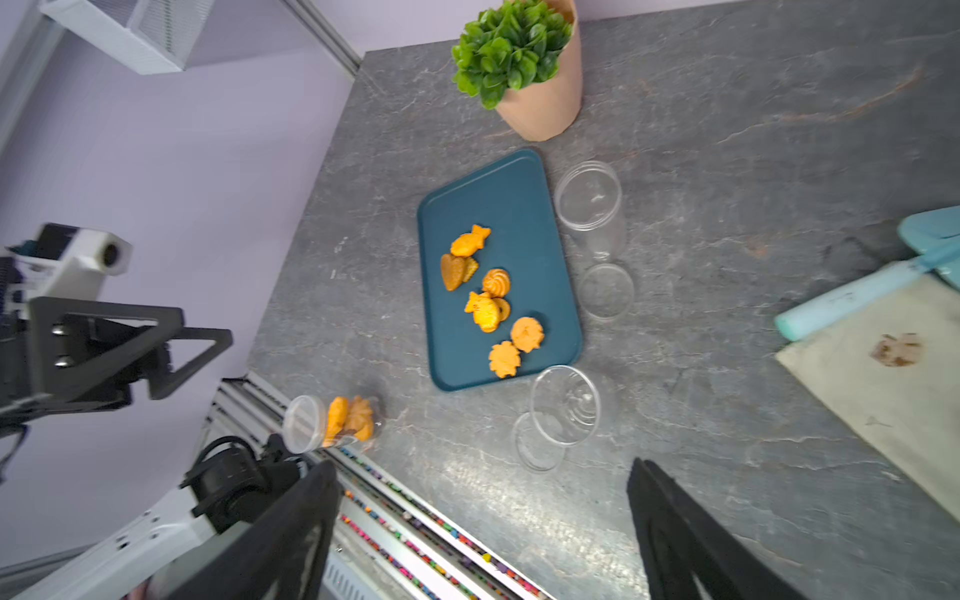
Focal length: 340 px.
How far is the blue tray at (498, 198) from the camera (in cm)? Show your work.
Physical size ~ 22.1 cm
Edge pixels: (423, 284), (563, 254)
Size in the image = sqrt((563 - 423)**2 + (284 - 254)**2) = 143 px
Distance from the camera = focal length * physical size / size in the image = 340 * 22.1 / 143 = 52.5 cm
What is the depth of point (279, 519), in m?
0.074
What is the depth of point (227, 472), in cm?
45.6
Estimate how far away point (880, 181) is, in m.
0.327
